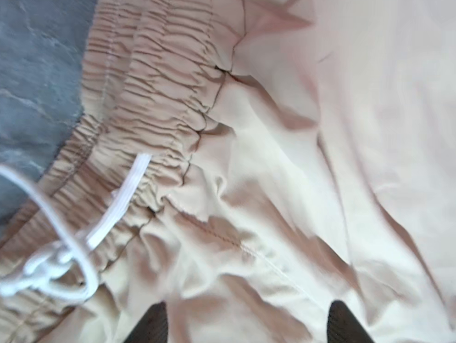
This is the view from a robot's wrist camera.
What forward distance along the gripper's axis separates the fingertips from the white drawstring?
Roughly 3.7 centimetres.
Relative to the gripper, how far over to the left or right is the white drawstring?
Left by 8.5 centimetres.
